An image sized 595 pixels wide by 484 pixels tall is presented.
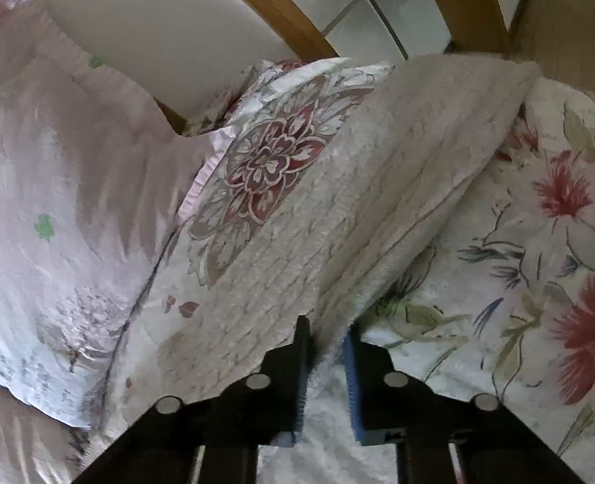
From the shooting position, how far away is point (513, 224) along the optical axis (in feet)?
0.32

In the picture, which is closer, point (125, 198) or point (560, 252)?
point (560, 252)

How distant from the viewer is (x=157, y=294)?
0.879ft

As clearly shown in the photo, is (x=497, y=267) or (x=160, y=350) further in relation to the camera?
(x=160, y=350)

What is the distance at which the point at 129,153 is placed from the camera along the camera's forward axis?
24.2cm

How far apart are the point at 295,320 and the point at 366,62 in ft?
0.69

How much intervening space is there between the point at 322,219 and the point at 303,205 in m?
0.02

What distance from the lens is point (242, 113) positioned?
0.29 m

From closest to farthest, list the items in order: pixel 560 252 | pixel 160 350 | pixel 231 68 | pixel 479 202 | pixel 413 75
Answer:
1. pixel 560 252
2. pixel 479 202
3. pixel 413 75
4. pixel 160 350
5. pixel 231 68

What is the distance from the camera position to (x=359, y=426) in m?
0.06

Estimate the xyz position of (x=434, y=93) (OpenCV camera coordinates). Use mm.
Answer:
(75, -85, 139)

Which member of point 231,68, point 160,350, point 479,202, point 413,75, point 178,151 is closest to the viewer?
point 479,202

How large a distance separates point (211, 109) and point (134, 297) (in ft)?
0.78

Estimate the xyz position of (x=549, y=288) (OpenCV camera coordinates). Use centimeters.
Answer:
(9.3, 1.7, 7.9)

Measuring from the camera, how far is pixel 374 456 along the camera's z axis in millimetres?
96

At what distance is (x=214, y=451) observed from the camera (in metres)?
0.05

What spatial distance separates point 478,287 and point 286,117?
8.00 inches

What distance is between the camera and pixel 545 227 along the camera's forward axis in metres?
0.09

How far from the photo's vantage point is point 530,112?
10.6 cm

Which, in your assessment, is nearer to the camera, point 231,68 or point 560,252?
point 560,252

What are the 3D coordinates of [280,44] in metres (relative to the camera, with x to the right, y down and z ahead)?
(-0.035, -0.312, 0.392)

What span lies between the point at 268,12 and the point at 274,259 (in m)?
0.40

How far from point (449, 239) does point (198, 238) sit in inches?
8.06
